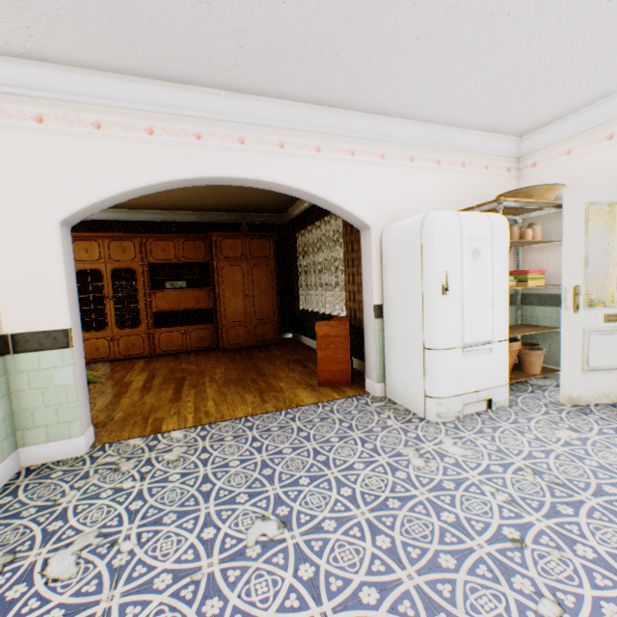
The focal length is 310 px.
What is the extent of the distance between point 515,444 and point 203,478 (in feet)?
8.19

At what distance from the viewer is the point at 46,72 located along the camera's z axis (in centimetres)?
241

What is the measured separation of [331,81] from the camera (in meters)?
2.77

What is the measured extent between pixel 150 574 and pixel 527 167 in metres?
5.62

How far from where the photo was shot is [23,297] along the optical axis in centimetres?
252

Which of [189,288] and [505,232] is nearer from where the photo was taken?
[505,232]

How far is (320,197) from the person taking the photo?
3.36 metres

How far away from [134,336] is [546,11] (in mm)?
7282

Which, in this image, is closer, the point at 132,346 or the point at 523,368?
the point at 523,368

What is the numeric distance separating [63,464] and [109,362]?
4.31m

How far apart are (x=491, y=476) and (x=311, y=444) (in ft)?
4.46

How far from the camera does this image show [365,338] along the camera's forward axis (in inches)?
154

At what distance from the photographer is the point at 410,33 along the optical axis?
2.27m

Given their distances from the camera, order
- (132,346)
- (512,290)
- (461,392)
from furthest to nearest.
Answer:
(132,346) → (512,290) → (461,392)

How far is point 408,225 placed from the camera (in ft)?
10.3

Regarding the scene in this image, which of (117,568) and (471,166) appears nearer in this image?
(117,568)

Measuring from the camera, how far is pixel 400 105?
3.21 m

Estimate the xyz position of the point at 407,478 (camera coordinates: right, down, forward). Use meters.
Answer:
(0.70, 1.20, 2.18)

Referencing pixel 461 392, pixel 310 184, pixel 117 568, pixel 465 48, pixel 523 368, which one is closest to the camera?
pixel 117 568

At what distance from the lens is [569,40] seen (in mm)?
2416

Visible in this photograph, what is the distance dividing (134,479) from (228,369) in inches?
118

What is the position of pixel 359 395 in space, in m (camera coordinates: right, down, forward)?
(0.62, 1.08, 3.80)

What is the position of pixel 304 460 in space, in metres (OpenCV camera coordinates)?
(-0.03, 1.22, 2.47)
